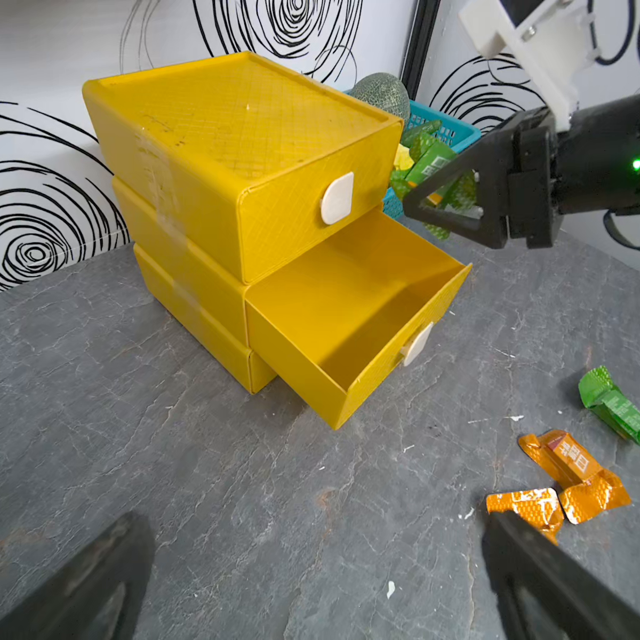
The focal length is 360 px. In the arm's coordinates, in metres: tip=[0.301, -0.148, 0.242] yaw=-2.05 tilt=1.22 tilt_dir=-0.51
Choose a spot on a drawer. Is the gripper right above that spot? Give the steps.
Drawer: at (338, 314)
Spot straight below the gripper: (288, 622)
Gap right in the image ≈ 0.037 m
Gap up in the image ≈ 0.222 m
Image right, in the arm's axes = (cos(yaw), sin(yaw)) = (cos(-2.05), sin(-2.05)) = (-0.461, -0.887)
Image up, in the arm's axes = (-sin(yaw), cos(yaw)) = (0.887, -0.461)
Move = gap right × image right + gap up × image up = 0.037 × (-0.461, -0.887) + 0.222 × (0.887, -0.461) = (0.180, -0.135) m
Goal = tip + move = (0.301, -0.148) + (0.180, -0.135) = (0.481, -0.283) m
Length of the move = √(0.180² + (-0.135)²) = 0.225 m
Lined up (within 0.02 m)? 0.225 ≥ 0.02, so no
